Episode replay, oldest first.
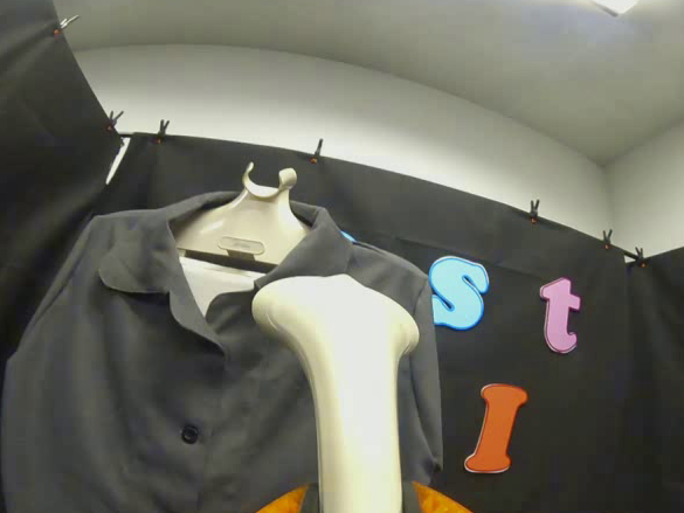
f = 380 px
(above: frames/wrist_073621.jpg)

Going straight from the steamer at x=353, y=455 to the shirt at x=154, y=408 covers 0.267 metres.
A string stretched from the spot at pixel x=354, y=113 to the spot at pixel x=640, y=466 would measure 2.481 metres.
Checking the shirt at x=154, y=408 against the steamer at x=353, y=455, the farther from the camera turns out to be the shirt.
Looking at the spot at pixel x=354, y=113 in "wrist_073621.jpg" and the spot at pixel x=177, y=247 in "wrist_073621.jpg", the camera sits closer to the spot at pixel x=177, y=247 in "wrist_073621.jpg".
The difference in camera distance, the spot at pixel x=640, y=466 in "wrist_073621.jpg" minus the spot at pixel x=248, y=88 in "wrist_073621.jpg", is -1.317 metres.
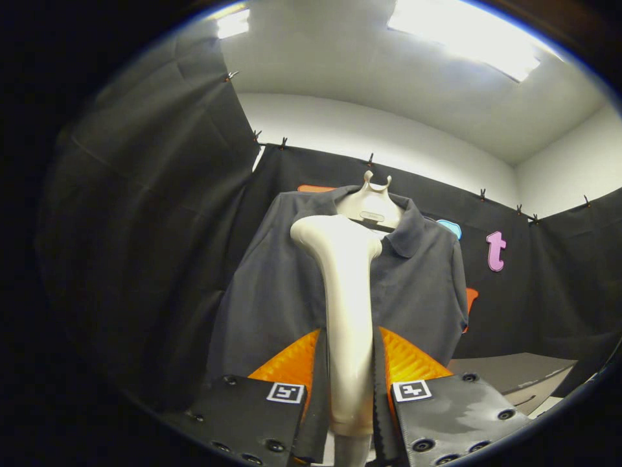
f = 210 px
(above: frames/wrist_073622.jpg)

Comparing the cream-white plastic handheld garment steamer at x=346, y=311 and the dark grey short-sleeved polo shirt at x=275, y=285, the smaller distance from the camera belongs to the cream-white plastic handheld garment steamer.
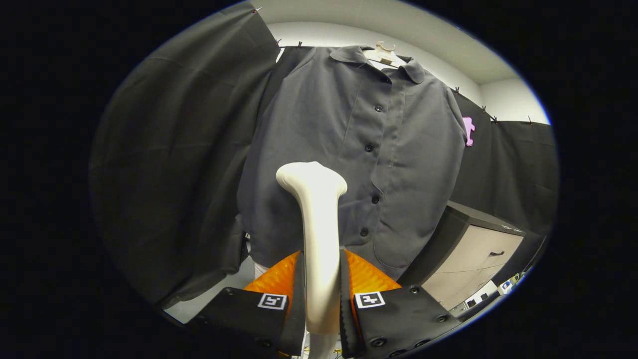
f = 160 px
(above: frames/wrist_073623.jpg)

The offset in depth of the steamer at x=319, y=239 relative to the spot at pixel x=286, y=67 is -0.818 metres.
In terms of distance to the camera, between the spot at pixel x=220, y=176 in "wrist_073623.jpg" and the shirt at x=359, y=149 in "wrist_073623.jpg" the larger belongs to the spot at pixel x=220, y=176 in "wrist_073623.jpg".
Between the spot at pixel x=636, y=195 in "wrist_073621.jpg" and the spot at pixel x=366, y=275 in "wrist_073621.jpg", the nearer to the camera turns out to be the spot at pixel x=366, y=275 in "wrist_073621.jpg".
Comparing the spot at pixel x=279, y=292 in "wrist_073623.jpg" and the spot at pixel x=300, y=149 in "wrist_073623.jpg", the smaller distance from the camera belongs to the spot at pixel x=279, y=292 in "wrist_073623.jpg".
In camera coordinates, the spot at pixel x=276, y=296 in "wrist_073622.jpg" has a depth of 0.354 metres.
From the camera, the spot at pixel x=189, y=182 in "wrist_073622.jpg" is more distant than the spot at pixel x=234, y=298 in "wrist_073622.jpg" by 0.469 metres.
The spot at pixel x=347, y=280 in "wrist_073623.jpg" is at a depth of 0.088 metres.
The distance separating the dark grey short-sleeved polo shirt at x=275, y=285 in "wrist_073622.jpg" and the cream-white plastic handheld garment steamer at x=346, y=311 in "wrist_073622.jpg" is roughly 0.259 metres.
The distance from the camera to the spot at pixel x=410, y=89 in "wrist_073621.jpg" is 2.419 metres.
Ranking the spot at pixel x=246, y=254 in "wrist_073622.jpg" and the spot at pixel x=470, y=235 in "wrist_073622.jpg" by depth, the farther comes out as the spot at pixel x=470, y=235 in "wrist_073622.jpg".
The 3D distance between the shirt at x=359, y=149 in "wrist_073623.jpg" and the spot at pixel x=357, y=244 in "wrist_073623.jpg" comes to 0.219 metres.
